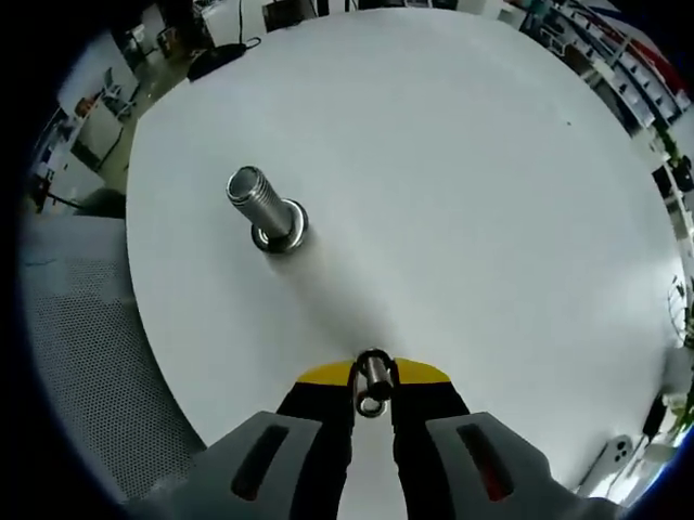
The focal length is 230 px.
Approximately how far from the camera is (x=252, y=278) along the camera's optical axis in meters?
0.141

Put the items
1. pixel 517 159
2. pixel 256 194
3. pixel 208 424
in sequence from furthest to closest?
1. pixel 517 159
2. pixel 208 424
3. pixel 256 194

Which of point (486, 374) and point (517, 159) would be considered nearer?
point (486, 374)

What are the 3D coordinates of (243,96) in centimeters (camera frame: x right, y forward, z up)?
(-14.1, 18.8, 18.9)

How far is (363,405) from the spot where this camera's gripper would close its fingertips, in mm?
38

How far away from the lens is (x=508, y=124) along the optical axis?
0.611ft

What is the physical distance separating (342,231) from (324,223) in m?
0.013

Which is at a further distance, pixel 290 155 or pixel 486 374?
pixel 290 155

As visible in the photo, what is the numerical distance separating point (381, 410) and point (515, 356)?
0.103 metres

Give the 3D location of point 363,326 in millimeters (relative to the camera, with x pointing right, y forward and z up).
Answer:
(-1, 136, -41)

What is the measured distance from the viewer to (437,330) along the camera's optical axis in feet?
0.446

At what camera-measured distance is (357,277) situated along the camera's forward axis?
0.143 metres

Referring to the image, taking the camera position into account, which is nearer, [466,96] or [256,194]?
[256,194]

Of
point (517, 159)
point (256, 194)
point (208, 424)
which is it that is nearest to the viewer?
point (256, 194)

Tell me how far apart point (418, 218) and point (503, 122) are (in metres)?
0.172

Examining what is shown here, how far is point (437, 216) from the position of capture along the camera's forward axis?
0.506 ft

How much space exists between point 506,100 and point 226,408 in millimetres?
432

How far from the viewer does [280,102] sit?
182 mm

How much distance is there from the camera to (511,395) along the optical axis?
0.124 m

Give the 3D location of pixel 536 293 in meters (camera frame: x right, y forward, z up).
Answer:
(0.134, 0.143, -0.026)

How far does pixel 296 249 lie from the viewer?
0.479 feet

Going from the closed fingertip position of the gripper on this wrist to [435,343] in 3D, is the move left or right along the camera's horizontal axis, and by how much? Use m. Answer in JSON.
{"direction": "right", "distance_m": 0.033}

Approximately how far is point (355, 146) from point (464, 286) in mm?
133

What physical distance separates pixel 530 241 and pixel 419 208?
0.329 feet

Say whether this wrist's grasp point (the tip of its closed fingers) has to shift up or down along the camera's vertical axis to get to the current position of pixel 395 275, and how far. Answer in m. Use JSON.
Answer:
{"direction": "up", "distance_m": 0.045}

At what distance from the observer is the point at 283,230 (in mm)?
125

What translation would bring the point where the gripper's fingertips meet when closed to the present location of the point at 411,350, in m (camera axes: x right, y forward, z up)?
(0.017, 0.005, -0.001)
